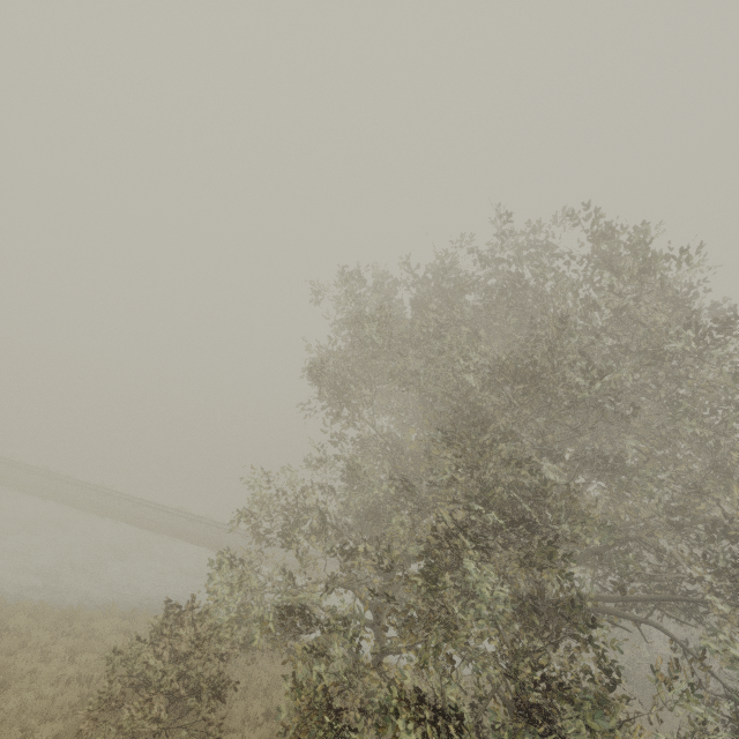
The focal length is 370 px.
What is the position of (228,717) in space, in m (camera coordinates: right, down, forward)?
(-4.11, 10.11, 10.73)

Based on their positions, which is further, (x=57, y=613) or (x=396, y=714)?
(x=57, y=613)

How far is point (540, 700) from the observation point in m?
7.22

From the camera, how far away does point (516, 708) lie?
6398 mm

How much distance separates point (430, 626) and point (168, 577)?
59.7 feet

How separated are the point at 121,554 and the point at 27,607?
29.2ft

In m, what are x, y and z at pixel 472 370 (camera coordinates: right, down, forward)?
(2.55, 0.01, 9.12)

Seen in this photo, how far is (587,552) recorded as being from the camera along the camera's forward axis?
9.60 metres

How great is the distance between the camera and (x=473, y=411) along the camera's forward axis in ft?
29.1

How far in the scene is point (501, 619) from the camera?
290 inches

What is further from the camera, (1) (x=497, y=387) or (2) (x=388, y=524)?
(2) (x=388, y=524)

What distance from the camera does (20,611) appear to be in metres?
12.1

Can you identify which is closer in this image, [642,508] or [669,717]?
[642,508]

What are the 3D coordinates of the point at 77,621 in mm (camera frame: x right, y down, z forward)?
(-9863, 8535, 12500)

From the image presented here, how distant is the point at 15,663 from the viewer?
9.64 meters

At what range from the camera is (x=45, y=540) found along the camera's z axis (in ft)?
63.8

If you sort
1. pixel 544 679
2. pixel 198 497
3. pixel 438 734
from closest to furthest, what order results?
1. pixel 438 734
2. pixel 544 679
3. pixel 198 497

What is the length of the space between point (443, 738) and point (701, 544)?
6525mm

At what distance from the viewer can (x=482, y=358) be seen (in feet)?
28.7

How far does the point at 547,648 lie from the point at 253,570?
7.98 m

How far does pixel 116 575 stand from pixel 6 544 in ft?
17.9

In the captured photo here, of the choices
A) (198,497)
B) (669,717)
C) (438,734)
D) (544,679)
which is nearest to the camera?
(438,734)
